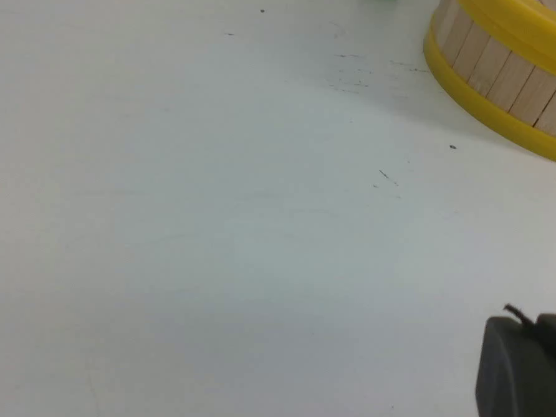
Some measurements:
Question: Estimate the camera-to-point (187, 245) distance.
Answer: 10.2 inches.

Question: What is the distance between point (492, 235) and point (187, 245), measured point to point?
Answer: 6.4 inches.

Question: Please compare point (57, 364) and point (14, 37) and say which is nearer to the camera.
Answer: Point (57, 364).

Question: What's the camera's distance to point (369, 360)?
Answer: 9.1 inches.

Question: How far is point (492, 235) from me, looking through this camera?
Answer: 11.8 inches.

